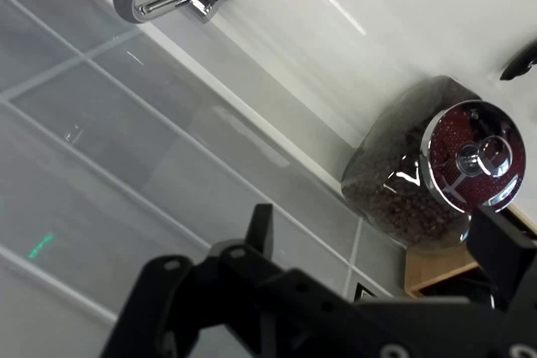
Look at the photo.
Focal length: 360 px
<question>Would the jar be narrow enough to fit between fingers spread 7.9 centimeters apart?</question>
<answer>No</answer>
<question>To be centred horizontally in the shot, must the jar move to the right or to the left?</question>
<answer>Left</answer>
<question>Which 3D move takes the jar near (x=436, y=165) to the shiny lid near (x=474, y=152), stated as camera left/right, up/down and forward/back distances?</question>
<answer>4.4 centimeters right, 1.5 centimeters up, 0.6 centimeters forward</answer>
